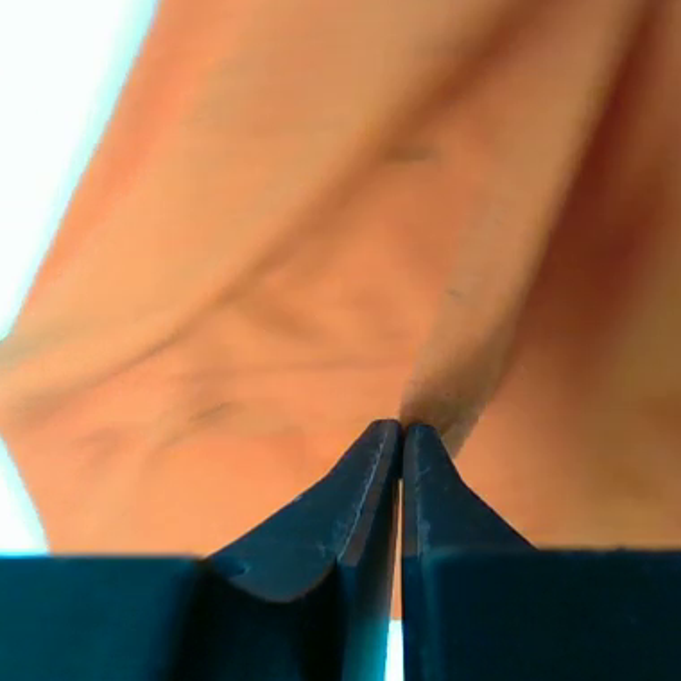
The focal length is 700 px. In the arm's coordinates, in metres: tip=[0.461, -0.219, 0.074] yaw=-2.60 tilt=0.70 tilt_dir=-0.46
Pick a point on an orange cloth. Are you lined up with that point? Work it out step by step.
Orange cloth: at (638, 190)
Where the gripper would land, going straight down: (469, 381)
Error right in the picture ≈ 0.037 m
Error up in the picture ≈ 0.049 m
Picture right, in the arm's axes = (cos(yaw), sin(yaw)) = (cos(-2.60), sin(-2.60)) = (-0.857, -0.516)
Picture up, in the arm's axes = (-sin(yaw), cos(yaw)) = (0.516, -0.857)
Move = error right × picture right + error up × picture up = 0.037 × (-0.857, -0.516) + 0.049 × (0.516, -0.857) = (-0.006, -0.061) m
New position = tip + move = (0.461, -0.219) + (-0.006, -0.061) = (0.455, -0.280) m
Distance to move = √((-0.006)² + (-0.061)²) = 0.061 m
Lined up (within 0.02 m)? 0.061 ≥ 0.02, so no
